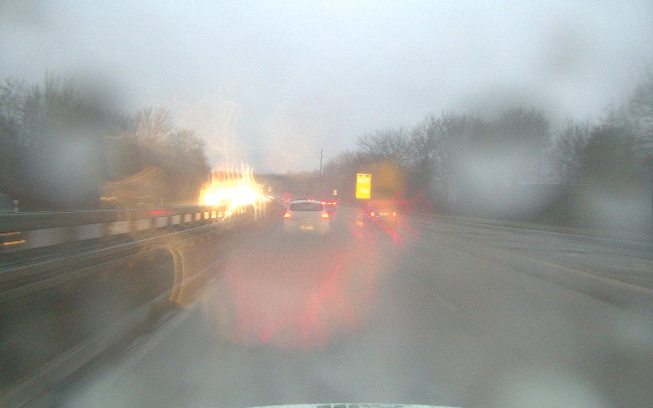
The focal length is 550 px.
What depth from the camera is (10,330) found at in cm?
581

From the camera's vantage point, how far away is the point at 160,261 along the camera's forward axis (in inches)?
468

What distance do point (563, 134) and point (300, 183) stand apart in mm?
34841

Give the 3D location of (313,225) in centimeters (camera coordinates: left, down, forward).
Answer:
(63, 80, 1857)

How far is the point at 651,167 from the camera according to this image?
33.0m

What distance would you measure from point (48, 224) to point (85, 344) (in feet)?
5.68

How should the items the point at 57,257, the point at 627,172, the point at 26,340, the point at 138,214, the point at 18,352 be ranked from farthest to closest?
the point at 627,172 → the point at 138,214 → the point at 57,257 → the point at 26,340 → the point at 18,352

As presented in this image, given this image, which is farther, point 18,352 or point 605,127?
point 605,127

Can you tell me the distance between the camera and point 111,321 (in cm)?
649

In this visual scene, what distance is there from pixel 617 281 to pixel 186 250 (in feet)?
33.2

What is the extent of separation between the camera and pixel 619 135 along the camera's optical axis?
111ft

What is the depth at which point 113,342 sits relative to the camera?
5.73 metres

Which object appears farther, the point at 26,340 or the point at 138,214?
the point at 138,214

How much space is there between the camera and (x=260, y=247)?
18.3 metres

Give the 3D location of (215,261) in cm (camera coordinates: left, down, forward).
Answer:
(273, 137, 1294)

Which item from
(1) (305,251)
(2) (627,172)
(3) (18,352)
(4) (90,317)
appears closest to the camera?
(3) (18,352)

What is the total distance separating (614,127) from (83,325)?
37.1 metres

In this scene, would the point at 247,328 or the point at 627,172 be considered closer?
the point at 247,328

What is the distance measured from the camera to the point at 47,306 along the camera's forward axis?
22.9 ft

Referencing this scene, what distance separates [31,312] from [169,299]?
193cm

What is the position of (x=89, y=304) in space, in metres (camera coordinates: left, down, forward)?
(3.20, 1.31, 7.25)

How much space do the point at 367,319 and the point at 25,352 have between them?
385 cm

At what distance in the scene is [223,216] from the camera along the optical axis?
21344 mm
